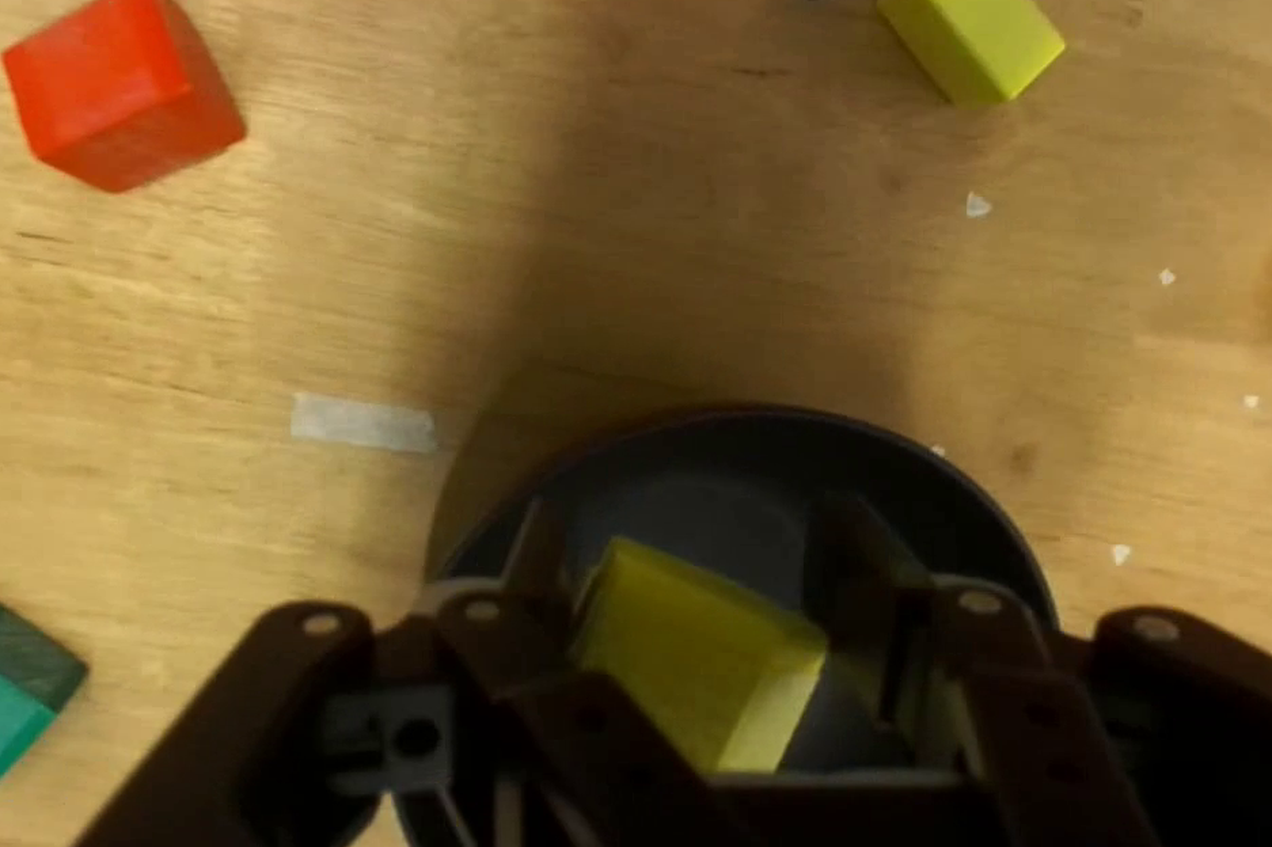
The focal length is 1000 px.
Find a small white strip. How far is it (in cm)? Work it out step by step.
Location: (365, 425)
Edge pixels: (291, 414), (436, 435)
Size in pixels = sqrt((436 - 291)^2 + (435 - 414)^2) = 147 px
True size: about 4.2 cm
Depth = focal length * true size / size in pixels = 1000 * 4.2 / 147 = 28.6 cm
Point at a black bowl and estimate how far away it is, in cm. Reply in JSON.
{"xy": [929, 490], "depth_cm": 24.4}
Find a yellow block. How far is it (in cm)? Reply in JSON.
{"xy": [699, 660], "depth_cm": 15.3}
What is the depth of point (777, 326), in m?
0.29
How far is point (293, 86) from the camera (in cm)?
26.0
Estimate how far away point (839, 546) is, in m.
0.16
